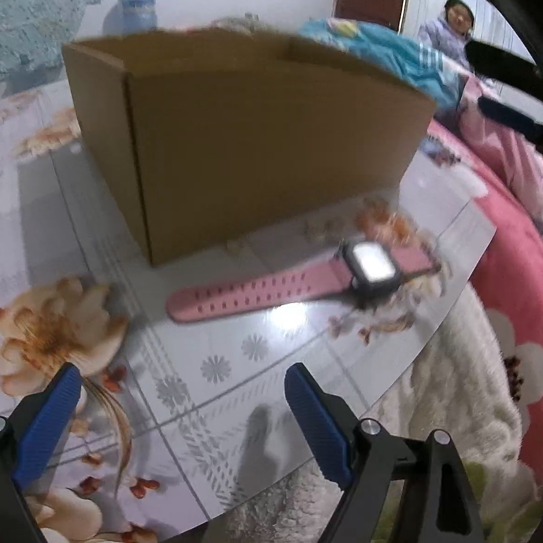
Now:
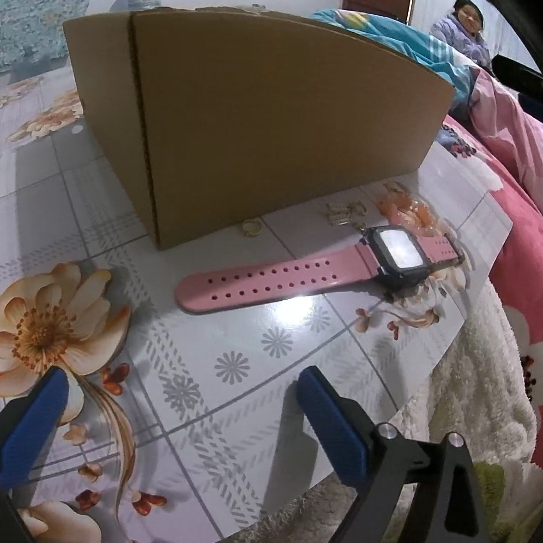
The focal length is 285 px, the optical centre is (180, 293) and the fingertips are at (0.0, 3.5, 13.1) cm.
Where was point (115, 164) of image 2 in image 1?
[112, 186]
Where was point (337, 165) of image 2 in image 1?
[314, 185]
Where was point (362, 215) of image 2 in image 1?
[339, 231]
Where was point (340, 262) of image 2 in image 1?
[314, 276]
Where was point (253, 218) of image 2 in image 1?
[236, 237]
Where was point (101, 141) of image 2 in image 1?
[98, 162]
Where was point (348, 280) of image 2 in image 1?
[321, 292]
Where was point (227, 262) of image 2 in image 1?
[212, 278]
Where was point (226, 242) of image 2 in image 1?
[212, 260]
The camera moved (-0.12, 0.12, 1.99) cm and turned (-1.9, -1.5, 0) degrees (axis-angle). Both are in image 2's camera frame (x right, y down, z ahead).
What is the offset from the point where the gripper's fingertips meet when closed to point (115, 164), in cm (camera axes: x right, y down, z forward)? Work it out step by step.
Same point in image 1: (112, 186)
Lens distortion: too large to triangulate
Depth ≈ 17.0 cm
Right of the camera ≈ -4.3 cm
Down from the camera ≈ -8.5 cm
From the fingertips = (right, down, depth) − fingertips = (-4.3, -8.5, 17.0) − (0.0, 3.5, 13.1) = (-4.3, -12.0, 3.9) cm
If I closed now, would that point be between the fingertips? no
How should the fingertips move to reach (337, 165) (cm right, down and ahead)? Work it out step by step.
Same point in image 1: (314, 185)
Lens distortion: too large to triangulate
Depth ≈ 15.0 cm
Right of the camera ≈ 10.1 cm
Down from the camera ≈ -8.3 cm
From the fingertips = (right, down, depth) − fingertips = (10.1, -8.3, 15.0) − (0.0, 3.5, 13.1) = (10.1, -11.8, 1.9) cm
If I closed now, would that point be between the fingertips? no
